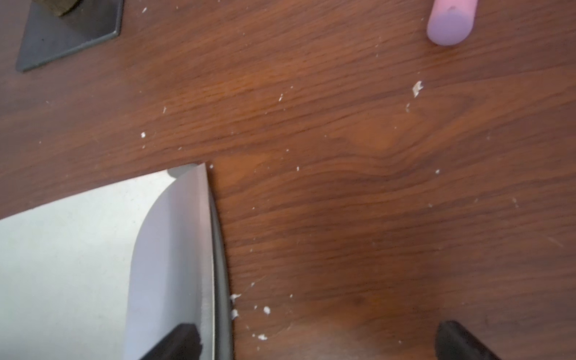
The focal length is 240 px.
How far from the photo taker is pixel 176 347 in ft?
0.287

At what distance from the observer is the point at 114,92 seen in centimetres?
26.5

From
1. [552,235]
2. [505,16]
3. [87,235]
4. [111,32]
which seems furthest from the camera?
[111,32]

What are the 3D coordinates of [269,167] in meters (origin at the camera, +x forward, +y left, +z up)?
(0.185, 0.013, 0.008)

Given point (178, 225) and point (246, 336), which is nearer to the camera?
point (246, 336)

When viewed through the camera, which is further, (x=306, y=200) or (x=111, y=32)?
(x=111, y=32)

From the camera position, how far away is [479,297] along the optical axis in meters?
0.122

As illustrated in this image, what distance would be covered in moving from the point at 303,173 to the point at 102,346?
0.623 ft

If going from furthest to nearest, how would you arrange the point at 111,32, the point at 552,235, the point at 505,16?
1. the point at 111,32
2. the point at 505,16
3. the point at 552,235

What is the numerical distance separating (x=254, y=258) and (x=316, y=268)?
0.146 feet

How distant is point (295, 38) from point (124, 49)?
19.1cm

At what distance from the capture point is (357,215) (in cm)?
15.5

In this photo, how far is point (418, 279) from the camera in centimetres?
13.4

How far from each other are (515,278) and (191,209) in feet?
0.681

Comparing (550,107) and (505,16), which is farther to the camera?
(505,16)

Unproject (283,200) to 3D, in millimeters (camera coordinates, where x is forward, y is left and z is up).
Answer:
(174, 2, -14)

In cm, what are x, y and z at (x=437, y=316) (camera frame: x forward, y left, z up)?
(12.6, -8.3, -7.1)

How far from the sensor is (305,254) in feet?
0.522

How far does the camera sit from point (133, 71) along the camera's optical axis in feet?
0.868

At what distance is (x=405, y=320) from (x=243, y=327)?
10.1 centimetres

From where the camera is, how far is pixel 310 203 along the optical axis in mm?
168

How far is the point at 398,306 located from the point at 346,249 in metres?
0.041

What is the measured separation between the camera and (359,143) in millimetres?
167
